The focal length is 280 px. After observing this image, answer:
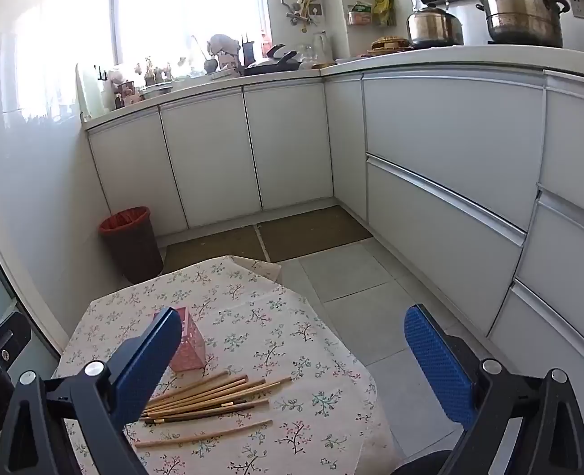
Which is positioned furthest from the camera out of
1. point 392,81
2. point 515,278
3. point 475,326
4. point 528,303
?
point 392,81

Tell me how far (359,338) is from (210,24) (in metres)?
2.025

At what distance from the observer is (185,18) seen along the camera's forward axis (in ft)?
4.440

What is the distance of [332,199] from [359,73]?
2.593 feet

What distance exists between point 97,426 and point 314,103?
4.654 feet

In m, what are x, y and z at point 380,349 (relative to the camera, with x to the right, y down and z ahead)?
(0.260, 0.329, 0.741)

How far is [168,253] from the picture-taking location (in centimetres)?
137.0

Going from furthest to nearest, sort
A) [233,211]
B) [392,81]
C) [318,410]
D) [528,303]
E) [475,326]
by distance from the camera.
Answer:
[233,211], [392,81], [475,326], [528,303], [318,410]

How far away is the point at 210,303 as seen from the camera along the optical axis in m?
0.622

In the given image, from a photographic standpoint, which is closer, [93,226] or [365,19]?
[93,226]

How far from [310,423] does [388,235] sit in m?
0.833

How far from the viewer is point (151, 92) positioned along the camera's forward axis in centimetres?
137.4

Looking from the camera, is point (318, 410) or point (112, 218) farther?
point (112, 218)

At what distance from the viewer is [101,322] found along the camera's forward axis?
1.892 ft

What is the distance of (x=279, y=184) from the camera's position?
142.6cm

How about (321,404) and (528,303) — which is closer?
(321,404)

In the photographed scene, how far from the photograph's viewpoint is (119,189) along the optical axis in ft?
3.917

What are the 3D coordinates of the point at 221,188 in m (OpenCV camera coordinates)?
(-0.356, -0.245, 1.352)

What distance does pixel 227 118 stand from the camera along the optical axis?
1195 millimetres

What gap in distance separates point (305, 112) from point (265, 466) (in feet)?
4.470

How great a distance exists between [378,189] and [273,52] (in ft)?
3.216

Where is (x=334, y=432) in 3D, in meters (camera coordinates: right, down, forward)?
(0.061, 0.287, 0.331)

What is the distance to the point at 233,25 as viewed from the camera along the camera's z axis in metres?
1.465
